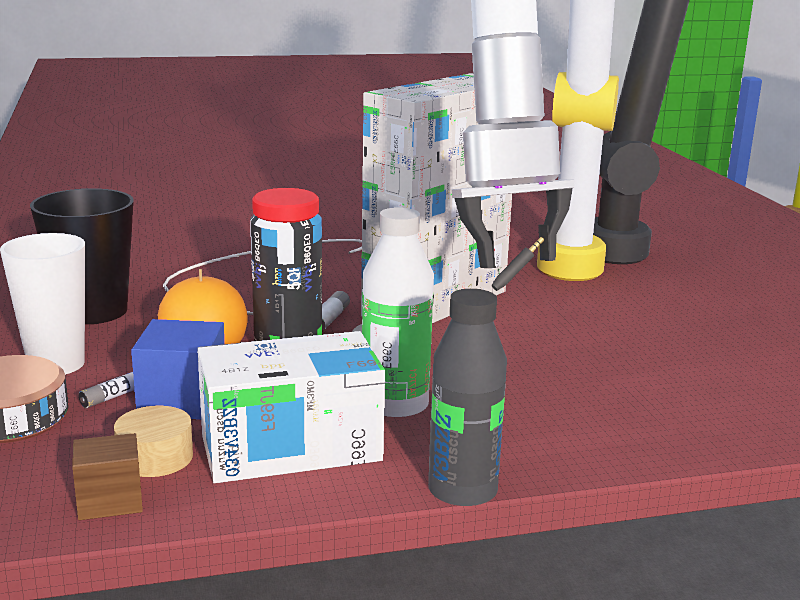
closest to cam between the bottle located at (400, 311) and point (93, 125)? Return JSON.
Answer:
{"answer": "bottle located at (400, 311)"}
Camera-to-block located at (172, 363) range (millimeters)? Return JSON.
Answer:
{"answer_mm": 763}
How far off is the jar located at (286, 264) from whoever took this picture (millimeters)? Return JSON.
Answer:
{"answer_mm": 844}
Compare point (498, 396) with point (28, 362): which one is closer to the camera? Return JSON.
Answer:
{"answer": "point (498, 396)"}
